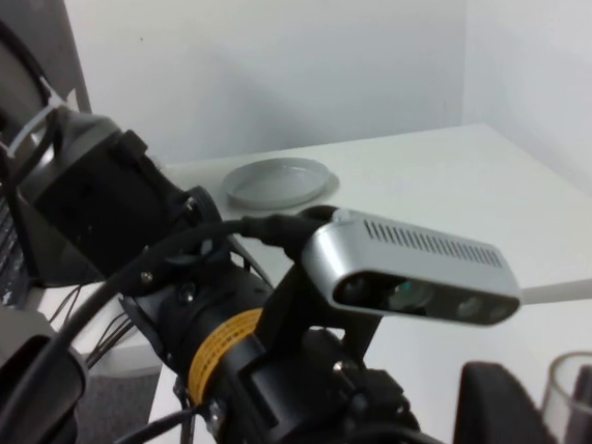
which of the point at <223, 293> and the point at <231, 73> does the camera see from farther away
=> The point at <231, 73>
How far does the point at <427, 63> sit from the point at <55, 192>?
=> Approximately 1453 mm
Depth check: which is nearer the camera, the point at <427, 63> or the point at <390, 337>?
=> The point at <390, 337>
How far does the point at <55, 192> lie from the point of view of this shot?
=> Approximately 307 mm
Tell me if the point at <188, 120> is beyond 1000 mm from the camera. (yes/no)
=> Yes
how far away is the point at <449, 194> from the camera in this shot
=> Approximately 1070 mm
